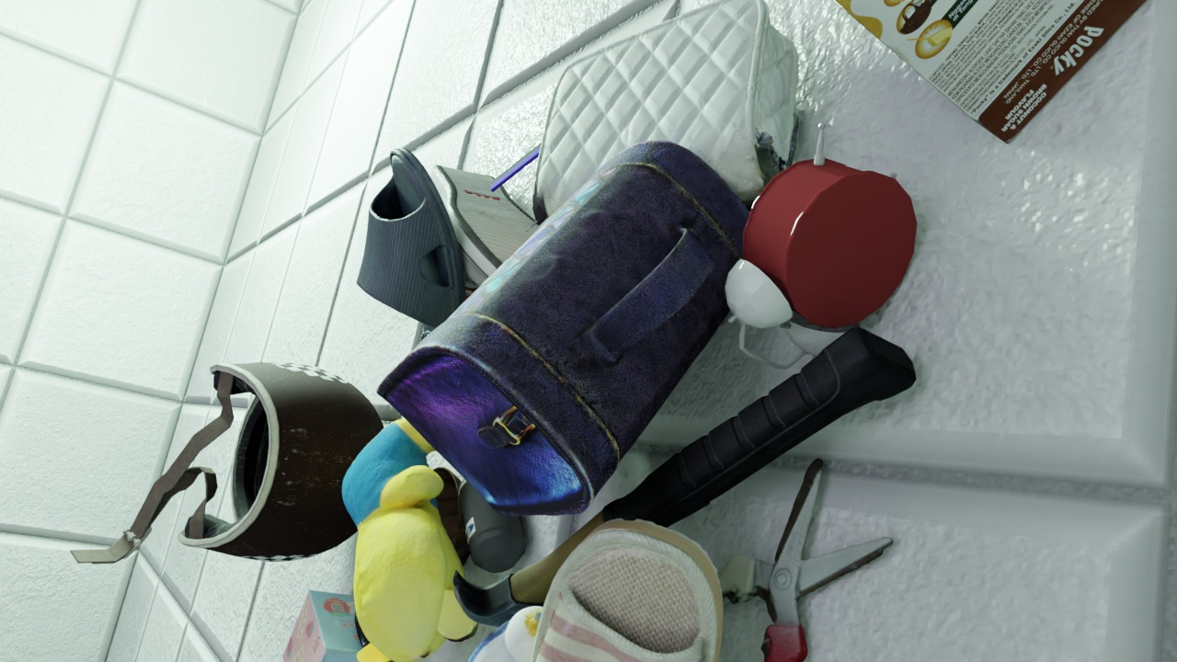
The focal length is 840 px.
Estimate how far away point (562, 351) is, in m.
0.452
